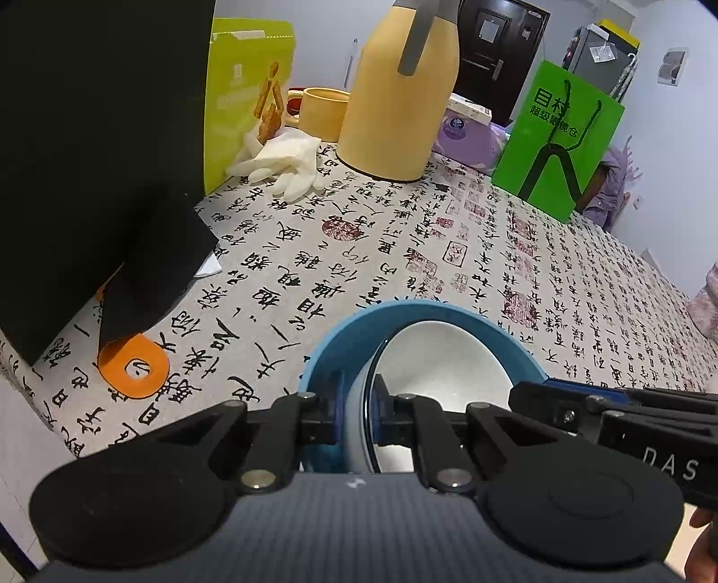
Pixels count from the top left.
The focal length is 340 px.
**Question:** Please report the distance between the lens and the yellow jug at pixel [399, 98]. (Unit: centimetres)
**Answer:** Maybe 38.1cm.

**Question:** Which one is closer to the lens, the blue bowl at pixel [340, 341] or the spot at [194, 364], in this image?
**Answer:** The nearer one is the blue bowl at pixel [340, 341].

**Question:** Would you say the white bowl at pixel [445, 363] sits under 30cm away from the camera?
**Answer:** Yes.

**Question:** Range to the desk at pixel [449, 251] in centimetres?
**Answer:** It's 38.1cm away.

**Question:** Camera distance of the spot at [307, 80] in centimetres?
**Answer:** Roughly 254.9cm.

**Question:** Quick one: depth of the spot at [251, 157] in centimetres?
**Answer:** Around 38.9cm.

**Question:** Find the depth of the spot at [194, 128]. (Unit: centimetres)
**Answer:** Close to 26.9cm.

